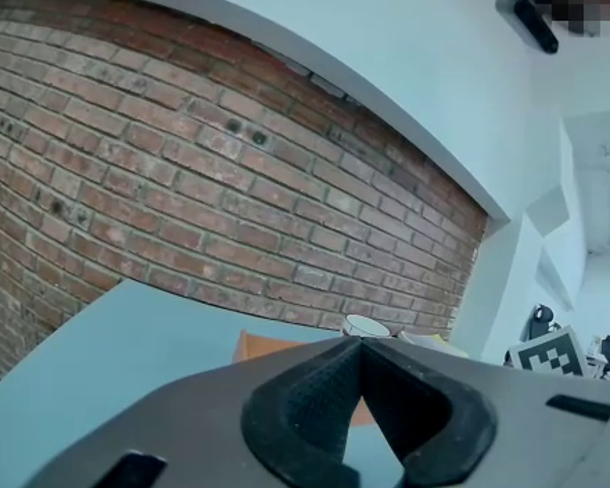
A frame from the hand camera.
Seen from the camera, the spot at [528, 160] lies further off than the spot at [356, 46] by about 223 millimeters.
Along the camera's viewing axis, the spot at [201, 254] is 509 millimeters out.
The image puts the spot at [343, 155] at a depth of 564 millimeters.
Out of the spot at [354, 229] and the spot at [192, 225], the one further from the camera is the spot at [354, 229].
